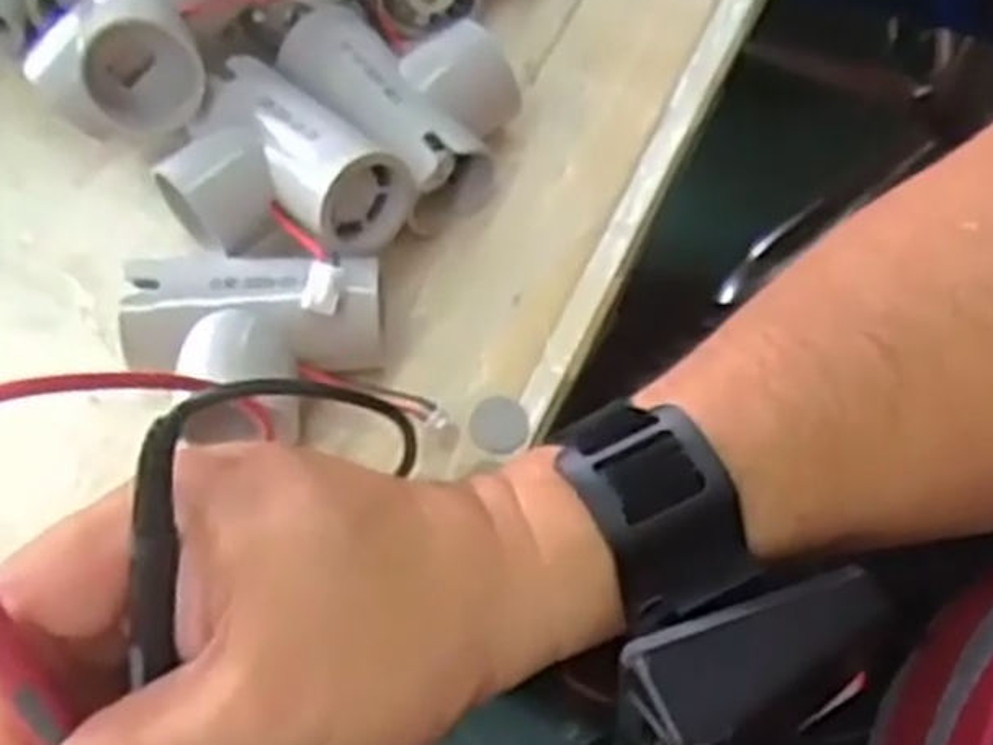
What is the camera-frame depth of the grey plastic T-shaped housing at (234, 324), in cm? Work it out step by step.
Edges: (118, 316), (384, 316)
True span across the view ~ 7.8 cm
Span in pixels = 384 - 118 = 266 px
Focal length ~ 1250 px
Depth = focal length * true span / span in pixels = 1250 * 7.8 / 266 = 36.7 cm
